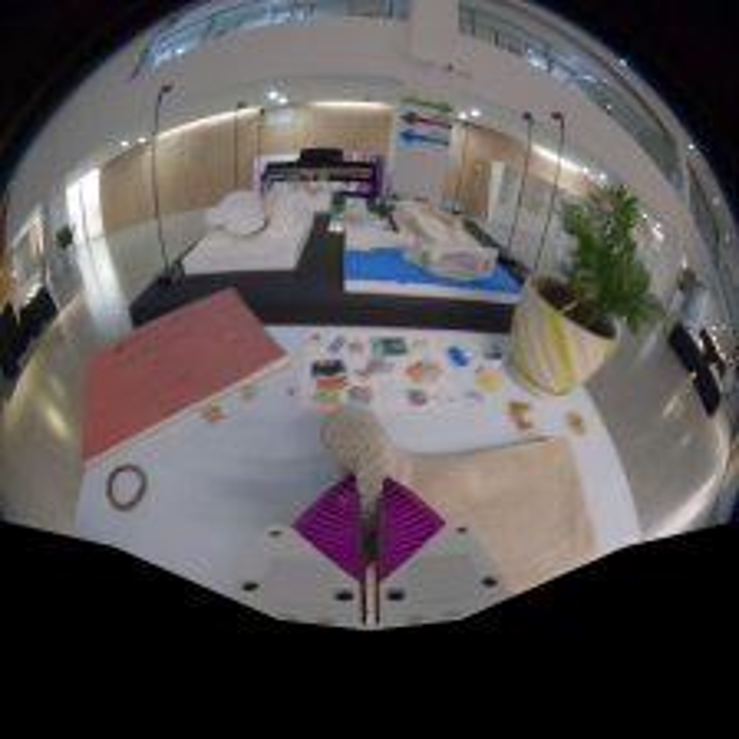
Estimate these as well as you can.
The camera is 28.4 centimeters above the table.
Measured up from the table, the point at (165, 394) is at 1.6 centimeters.
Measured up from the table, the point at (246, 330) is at 2.2 centimeters.
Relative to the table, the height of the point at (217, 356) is 1.9 centimeters.
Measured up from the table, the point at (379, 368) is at 0.0 centimeters.
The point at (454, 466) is 2.8 centimeters above the table.
